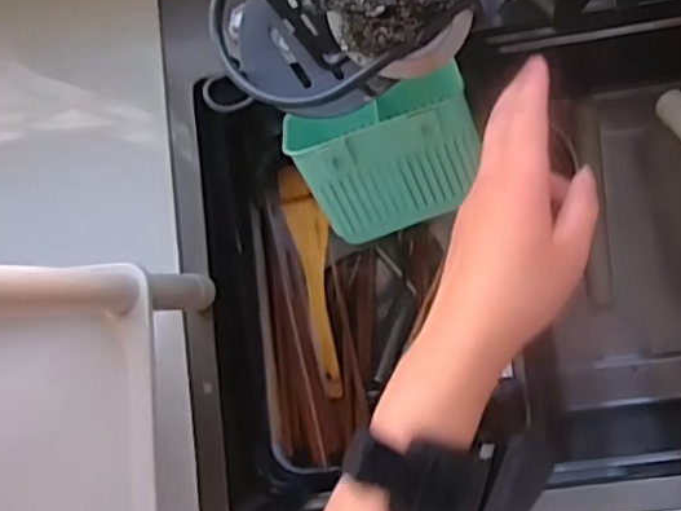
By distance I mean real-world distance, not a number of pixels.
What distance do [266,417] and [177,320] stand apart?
115 mm

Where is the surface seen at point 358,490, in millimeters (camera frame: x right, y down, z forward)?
(10, 97, 313)

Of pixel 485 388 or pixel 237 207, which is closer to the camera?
pixel 485 388

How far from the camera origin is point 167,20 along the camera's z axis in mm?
646

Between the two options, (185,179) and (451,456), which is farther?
(185,179)

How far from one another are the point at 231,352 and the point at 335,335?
8.5 cm

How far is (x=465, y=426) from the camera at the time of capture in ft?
1.03

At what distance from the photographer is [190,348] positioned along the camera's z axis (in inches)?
24.41

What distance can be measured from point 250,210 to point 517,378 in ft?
0.89

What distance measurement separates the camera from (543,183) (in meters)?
0.34

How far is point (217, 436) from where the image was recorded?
0.62m

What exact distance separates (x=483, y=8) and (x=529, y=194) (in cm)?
16.2

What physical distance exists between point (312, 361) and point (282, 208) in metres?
0.14

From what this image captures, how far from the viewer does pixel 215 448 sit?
620 mm

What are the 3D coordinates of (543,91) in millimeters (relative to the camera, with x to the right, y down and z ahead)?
(106, -86, 365)

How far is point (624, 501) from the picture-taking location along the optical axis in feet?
1.76

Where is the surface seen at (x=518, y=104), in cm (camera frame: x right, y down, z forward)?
(9.3, -7.9, 36.7)

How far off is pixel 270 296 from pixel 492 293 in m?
0.36

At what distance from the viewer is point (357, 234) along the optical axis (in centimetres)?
61.0

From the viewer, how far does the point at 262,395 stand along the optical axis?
0.66 meters
